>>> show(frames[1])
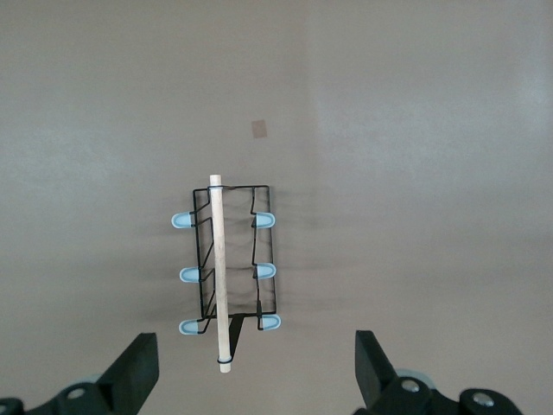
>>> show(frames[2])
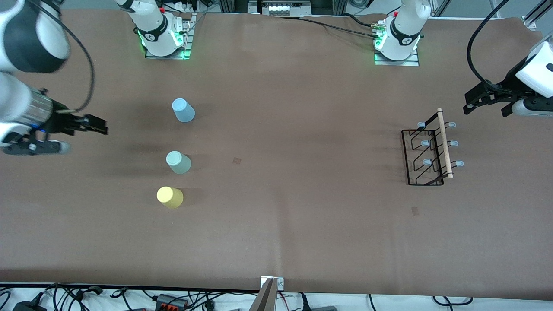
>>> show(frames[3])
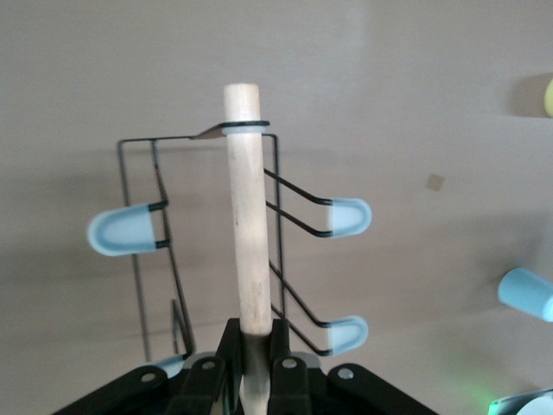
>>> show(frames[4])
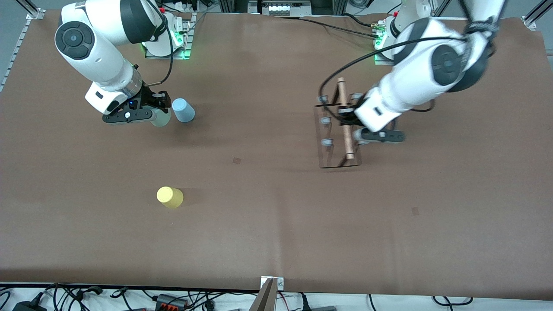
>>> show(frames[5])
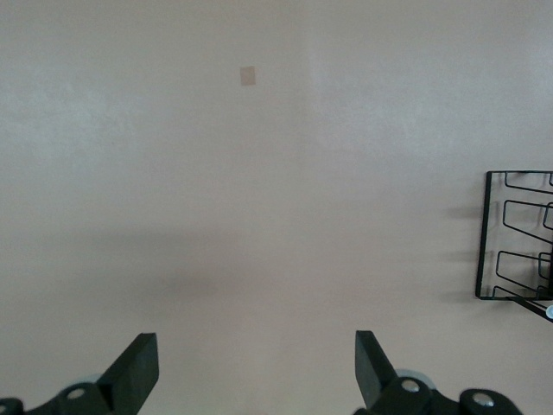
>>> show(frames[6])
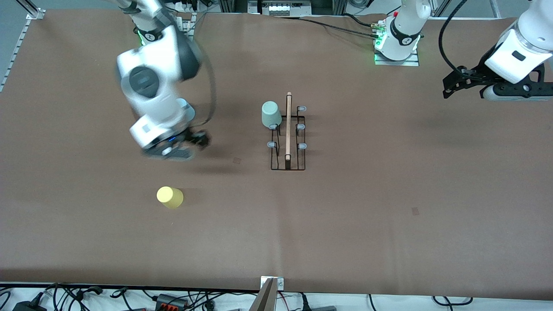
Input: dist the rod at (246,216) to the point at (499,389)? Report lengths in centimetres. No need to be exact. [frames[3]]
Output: 85 cm
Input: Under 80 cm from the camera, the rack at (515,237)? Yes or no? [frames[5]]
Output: yes
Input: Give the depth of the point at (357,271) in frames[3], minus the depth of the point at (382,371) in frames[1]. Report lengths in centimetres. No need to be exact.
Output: 41 cm
